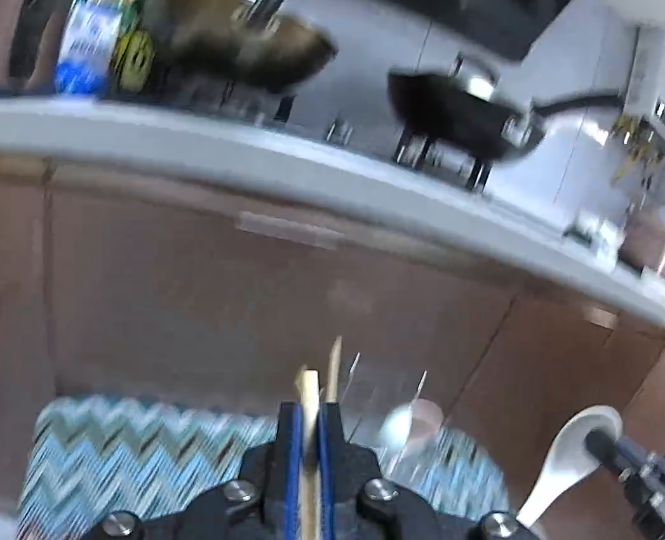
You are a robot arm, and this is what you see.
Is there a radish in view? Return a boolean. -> false
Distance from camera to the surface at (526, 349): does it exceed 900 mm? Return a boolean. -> false
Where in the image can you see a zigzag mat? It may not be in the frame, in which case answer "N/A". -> (113, 456)
